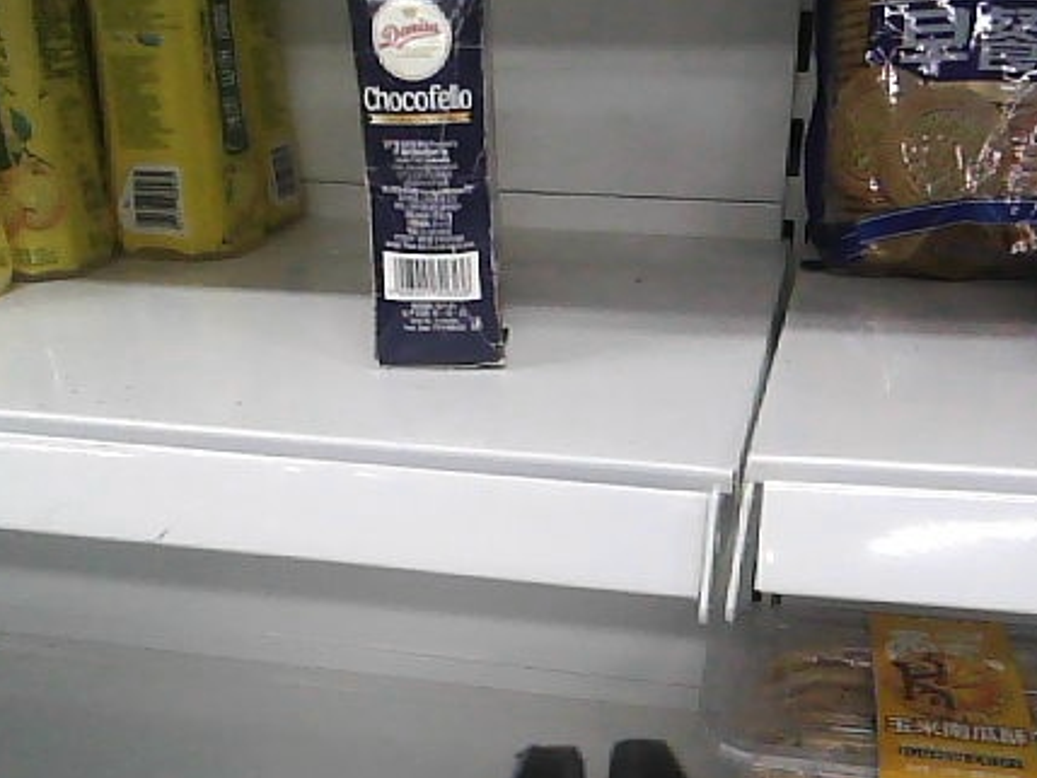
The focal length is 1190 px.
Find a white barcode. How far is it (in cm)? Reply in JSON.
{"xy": [414, 276], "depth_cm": 38.5}
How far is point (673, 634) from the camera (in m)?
0.732
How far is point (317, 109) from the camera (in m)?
0.643
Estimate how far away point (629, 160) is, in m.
0.625
